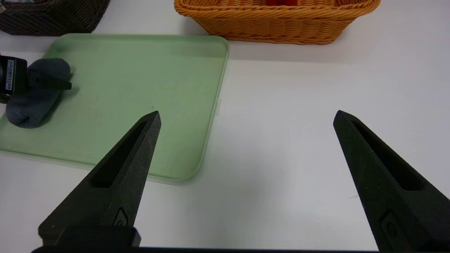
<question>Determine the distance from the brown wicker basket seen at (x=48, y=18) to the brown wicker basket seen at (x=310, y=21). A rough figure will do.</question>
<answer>That's roughly 0.48 m.</answer>
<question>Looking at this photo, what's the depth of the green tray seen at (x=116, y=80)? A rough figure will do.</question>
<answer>Maybe 0.41 m.</answer>
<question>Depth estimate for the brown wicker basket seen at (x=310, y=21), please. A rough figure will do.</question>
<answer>The brown wicker basket seen at (x=310, y=21) sits about 0.33 m away.</answer>
